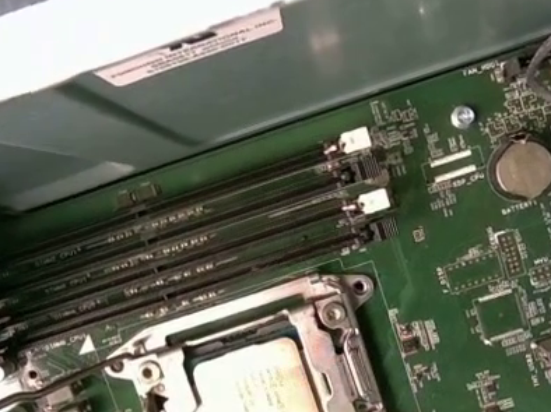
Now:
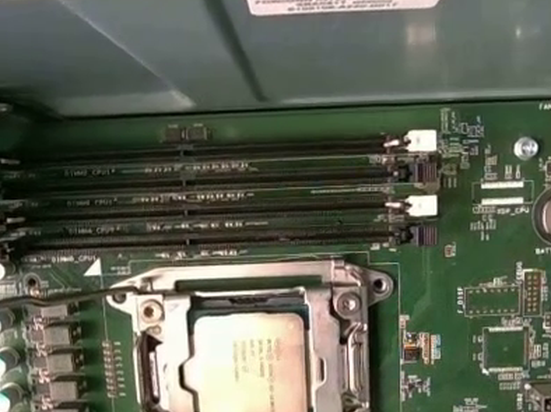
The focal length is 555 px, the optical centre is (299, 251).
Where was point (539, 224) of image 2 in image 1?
[496, 185]
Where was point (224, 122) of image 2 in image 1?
[170, 174]
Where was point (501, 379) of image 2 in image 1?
[505, 345]
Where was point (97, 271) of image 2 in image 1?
[90, 347]
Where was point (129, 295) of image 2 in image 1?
[125, 362]
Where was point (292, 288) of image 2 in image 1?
[276, 313]
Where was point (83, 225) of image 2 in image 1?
[65, 308]
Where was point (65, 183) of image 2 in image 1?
[37, 273]
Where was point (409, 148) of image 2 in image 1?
[346, 150]
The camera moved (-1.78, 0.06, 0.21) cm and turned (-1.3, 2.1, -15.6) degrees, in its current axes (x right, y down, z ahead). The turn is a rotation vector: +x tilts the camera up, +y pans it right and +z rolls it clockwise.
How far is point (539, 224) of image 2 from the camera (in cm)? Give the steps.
In image 1: (496, 185)
Lens distortion: small
With the camera's turn undone = (496, 185) rotated by (1.3, -2.1, 15.6) degrees = (486, 225)
Disparity in x = 486 - 539 = -53 px
Pixels from centre = 486 - 299 = 187 px
Depth = (focal length · move right - pixels from centre · move ahead) / disparity = (555 · (-1.78) - 187 · 0.21) / (-53) = (-987.9 - 39.27) / (-53) = -1027.17 / (-53) = 19.4 cm
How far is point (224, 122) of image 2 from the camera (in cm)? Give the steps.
In image 1: (170, 174)
Lens distortion: small
With the camera's turn undone = (170, 174) rotated by (1.3, -2.1, 15.6) degrees = (176, 125)
Disparity in x = 176 - 224 = -48 px
Pixels from centre = 176 - 299 = -123 px
Depth = (focal length · move right - pixels from centre · move ahead) / disparity = (555 · (-1.78) - (-123) · 0.21) / (-48) = (-987.9 - (-25.83)) / (-48) = -962.07 / (-48) = 20.0 cm
